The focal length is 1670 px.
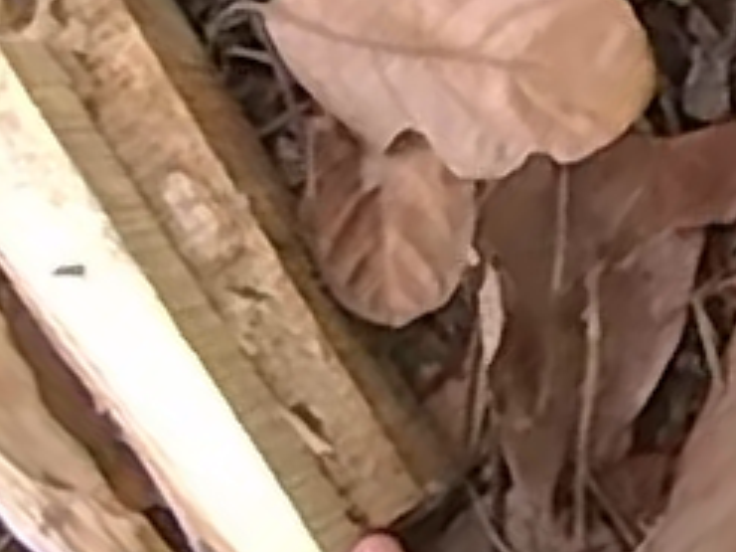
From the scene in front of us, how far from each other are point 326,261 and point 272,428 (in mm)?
53

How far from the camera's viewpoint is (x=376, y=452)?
44.9 centimetres

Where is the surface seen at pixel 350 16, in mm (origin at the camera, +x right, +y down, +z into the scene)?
(-5, -74, 473)

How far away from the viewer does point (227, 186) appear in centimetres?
46.2

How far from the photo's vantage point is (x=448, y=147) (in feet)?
1.580

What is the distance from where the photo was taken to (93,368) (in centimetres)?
44.8

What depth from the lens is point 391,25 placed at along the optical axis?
1.553 feet

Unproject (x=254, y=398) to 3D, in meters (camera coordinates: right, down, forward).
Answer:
(-0.030, 0.032, 0.446)

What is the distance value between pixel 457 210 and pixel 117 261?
0.101 metres

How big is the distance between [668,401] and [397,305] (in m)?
0.083

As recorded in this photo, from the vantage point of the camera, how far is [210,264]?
463 millimetres

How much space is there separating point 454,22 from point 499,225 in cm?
5.9

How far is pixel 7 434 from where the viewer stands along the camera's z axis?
0.468 m

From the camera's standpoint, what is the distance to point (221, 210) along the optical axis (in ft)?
1.512

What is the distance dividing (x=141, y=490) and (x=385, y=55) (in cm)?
14.2

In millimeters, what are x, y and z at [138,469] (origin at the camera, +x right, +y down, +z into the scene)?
(-65, 55, 478)

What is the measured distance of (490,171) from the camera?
481 millimetres

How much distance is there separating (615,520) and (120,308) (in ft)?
0.492
